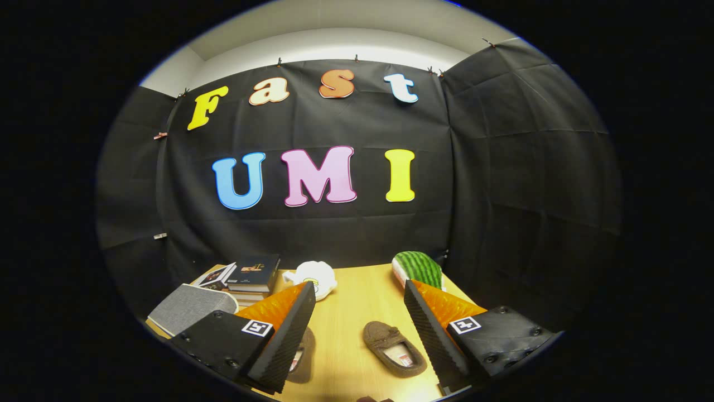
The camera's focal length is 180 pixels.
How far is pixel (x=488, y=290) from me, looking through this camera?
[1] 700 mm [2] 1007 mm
[1]
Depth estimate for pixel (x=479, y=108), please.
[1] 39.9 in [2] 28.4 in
[2]
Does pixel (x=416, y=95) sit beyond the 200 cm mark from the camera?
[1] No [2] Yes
[1]
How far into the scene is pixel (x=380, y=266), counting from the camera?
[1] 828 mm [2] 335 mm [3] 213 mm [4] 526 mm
[1]
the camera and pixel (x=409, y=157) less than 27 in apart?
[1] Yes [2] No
[2]
